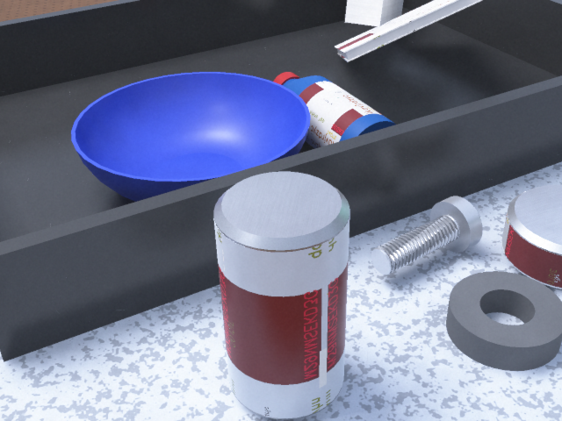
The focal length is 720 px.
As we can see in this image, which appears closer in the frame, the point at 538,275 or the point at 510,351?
the point at 510,351

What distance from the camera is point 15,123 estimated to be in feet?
2.258

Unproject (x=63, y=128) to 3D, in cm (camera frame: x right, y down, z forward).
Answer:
(-20.6, -7.8, 67.7)

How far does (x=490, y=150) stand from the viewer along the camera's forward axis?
556 mm

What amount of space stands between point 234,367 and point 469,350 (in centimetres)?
14.1

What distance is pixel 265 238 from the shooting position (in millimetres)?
323

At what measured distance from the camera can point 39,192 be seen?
22.95 inches

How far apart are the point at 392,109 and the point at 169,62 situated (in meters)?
0.268

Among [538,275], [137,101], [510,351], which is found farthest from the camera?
[137,101]

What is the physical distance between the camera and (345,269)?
354 mm

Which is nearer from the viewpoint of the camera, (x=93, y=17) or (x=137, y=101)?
(x=137, y=101)

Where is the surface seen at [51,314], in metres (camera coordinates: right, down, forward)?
(-0.138, 0.063, 0.430)

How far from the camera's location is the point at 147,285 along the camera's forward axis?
456mm

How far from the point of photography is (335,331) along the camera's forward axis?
1.201 ft

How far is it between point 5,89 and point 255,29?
0.291 m

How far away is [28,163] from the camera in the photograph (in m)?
0.623

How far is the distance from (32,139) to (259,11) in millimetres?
320
